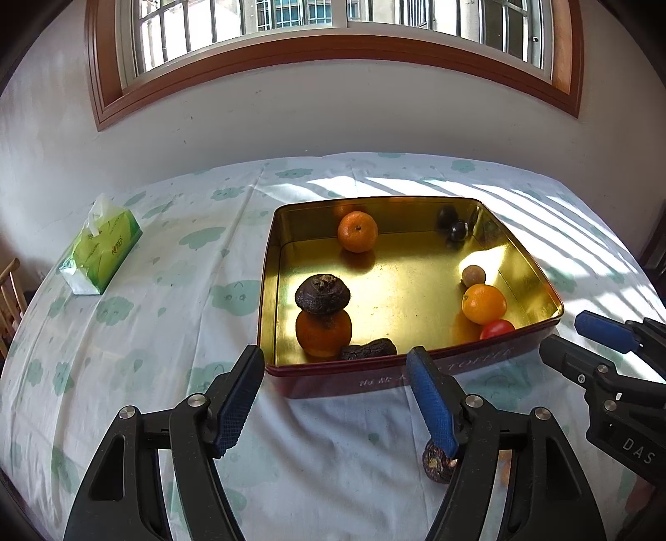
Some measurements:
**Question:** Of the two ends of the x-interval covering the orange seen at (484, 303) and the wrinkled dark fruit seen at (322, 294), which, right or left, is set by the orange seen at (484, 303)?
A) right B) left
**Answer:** A)

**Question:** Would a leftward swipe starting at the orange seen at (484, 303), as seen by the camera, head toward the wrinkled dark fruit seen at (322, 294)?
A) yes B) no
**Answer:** A)

